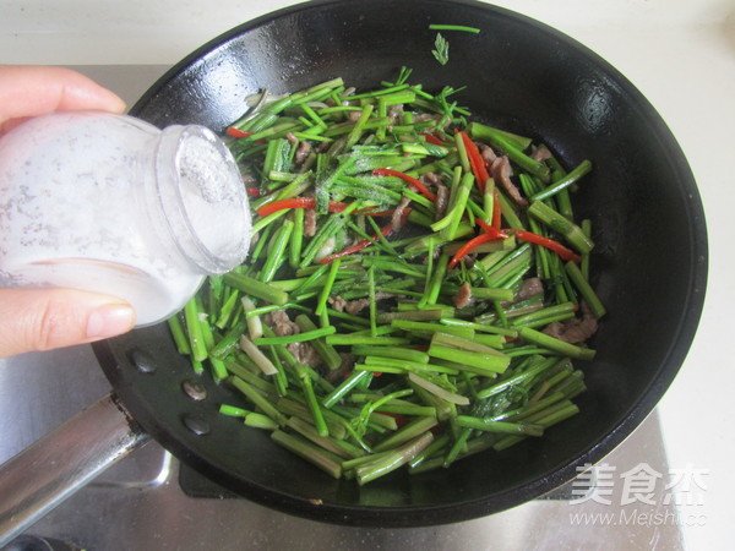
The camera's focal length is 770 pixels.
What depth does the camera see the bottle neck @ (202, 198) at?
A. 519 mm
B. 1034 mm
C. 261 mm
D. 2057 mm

C

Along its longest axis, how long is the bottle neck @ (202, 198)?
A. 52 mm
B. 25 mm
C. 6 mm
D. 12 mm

A

